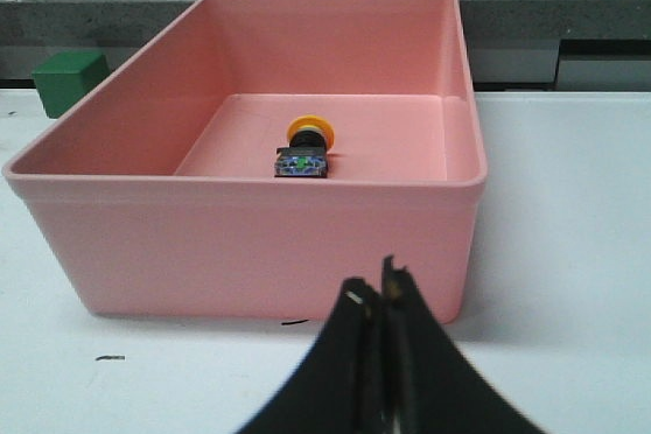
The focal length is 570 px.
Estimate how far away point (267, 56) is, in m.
0.56
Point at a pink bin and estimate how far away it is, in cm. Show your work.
Position in the image: (257, 233)
Endpoints: (26, 149), (486, 159)
Size in the image = sqrt((486 - 26)**2 + (159 - 149)**2) = 460 px
Actual size ~ 23.7 cm
Depth = focal length * actual size / size in the image = 570 * 23.7 / 460 = 29.4 cm
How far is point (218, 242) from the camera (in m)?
0.29
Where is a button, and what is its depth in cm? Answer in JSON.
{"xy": [305, 149], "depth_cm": 42.8}
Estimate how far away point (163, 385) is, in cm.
29.7
